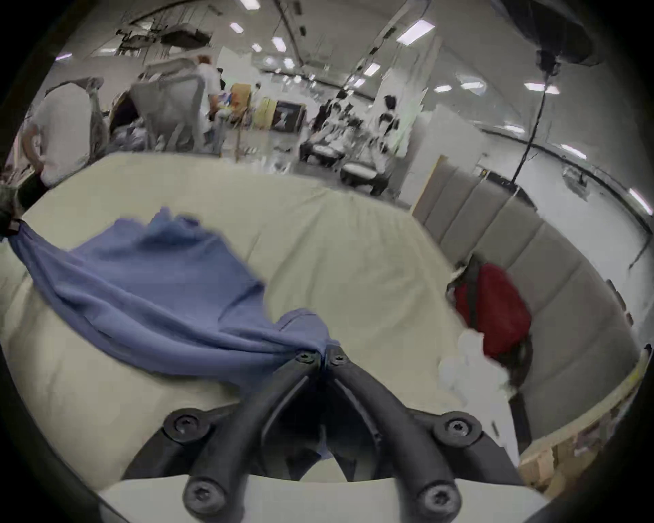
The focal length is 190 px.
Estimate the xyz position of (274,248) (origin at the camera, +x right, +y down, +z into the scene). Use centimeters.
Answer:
(-11.2, -2.9, 40.0)

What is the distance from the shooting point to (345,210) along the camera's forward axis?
68.6 centimetres

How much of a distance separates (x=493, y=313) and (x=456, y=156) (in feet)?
9.399

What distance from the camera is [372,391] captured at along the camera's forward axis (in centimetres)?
6.5

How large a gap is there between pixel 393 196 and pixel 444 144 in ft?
3.810

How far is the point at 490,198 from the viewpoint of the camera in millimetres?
466

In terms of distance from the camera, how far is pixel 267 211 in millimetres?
507

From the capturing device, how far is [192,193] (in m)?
0.468

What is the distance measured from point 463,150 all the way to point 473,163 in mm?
282

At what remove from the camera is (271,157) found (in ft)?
9.345

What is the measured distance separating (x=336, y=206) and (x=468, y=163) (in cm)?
284.2

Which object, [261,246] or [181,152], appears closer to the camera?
[261,246]

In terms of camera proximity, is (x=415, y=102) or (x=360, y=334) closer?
(x=360, y=334)

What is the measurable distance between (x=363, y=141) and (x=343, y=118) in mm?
547

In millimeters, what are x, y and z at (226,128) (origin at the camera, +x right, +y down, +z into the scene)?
(-743, -981, 1080)

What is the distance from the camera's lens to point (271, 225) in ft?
1.514

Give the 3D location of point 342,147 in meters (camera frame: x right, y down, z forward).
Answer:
(0.295, -2.146, 3.221)

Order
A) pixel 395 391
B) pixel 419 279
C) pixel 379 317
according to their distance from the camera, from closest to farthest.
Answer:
pixel 395 391 < pixel 379 317 < pixel 419 279

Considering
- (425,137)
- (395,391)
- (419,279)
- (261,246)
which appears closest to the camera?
(395,391)

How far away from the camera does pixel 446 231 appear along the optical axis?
0.668 metres

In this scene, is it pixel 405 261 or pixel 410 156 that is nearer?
pixel 405 261

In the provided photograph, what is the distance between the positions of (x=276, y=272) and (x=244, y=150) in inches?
135.71

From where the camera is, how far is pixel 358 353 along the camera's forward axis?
27.3 centimetres
